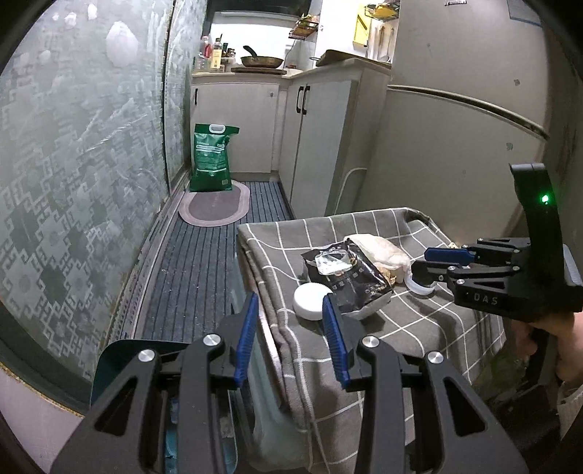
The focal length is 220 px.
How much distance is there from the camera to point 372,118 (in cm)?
49.0

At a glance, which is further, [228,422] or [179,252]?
[179,252]

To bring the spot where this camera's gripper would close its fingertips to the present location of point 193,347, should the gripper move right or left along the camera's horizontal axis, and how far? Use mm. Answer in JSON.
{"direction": "left", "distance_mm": 37}

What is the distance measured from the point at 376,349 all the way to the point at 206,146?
1.365 meters

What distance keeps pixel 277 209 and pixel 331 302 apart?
1133mm

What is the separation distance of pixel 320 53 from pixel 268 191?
981 mm

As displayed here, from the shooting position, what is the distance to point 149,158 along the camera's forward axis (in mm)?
674

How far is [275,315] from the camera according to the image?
0.152m

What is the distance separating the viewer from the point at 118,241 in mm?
490

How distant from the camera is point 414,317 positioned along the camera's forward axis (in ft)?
0.568

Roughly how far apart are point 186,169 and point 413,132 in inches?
53.47

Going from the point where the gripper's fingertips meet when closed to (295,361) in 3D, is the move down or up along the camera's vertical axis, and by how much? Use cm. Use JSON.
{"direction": "down", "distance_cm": 3.8}

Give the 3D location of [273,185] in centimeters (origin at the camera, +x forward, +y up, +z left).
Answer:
(147.8, 38.0, 11.1)

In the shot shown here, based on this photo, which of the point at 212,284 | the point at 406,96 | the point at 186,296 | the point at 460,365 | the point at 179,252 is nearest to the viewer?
the point at 460,365

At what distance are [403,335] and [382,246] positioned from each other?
107 millimetres

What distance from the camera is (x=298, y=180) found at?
982 millimetres

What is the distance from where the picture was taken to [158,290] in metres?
0.679

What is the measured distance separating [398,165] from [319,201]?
33.4 centimetres

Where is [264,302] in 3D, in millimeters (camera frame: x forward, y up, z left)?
(163, -46, 19)

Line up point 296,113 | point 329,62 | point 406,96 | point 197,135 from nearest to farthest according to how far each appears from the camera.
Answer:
1. point 406,96
2. point 329,62
3. point 296,113
4. point 197,135

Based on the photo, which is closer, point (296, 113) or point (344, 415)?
point (344, 415)

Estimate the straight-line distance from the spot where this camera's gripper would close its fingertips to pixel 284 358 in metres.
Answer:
0.038

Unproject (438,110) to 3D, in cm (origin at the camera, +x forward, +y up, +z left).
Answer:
(27.6, 22.9, -26.2)

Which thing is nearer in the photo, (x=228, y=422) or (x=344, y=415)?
(x=344, y=415)

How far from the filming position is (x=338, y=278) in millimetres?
180

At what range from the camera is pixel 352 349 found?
7.6cm

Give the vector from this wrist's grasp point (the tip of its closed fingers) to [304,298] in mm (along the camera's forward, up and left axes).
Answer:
(27, -6, -11)
